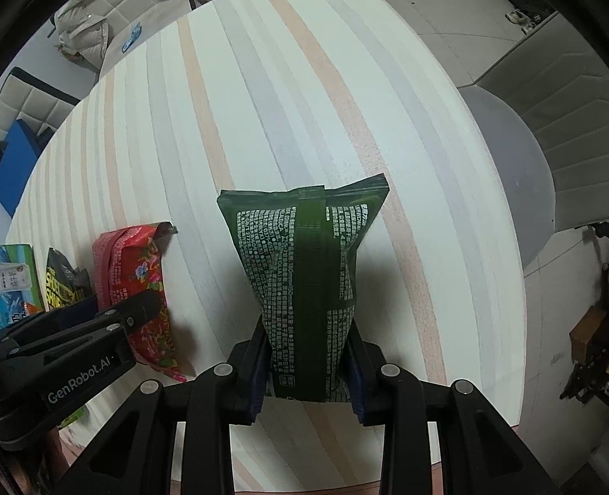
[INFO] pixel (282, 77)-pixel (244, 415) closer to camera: pixel (244, 415)
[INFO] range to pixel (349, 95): 120mm
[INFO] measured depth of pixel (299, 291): 86mm
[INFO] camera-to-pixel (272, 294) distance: 87mm
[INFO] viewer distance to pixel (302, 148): 125mm
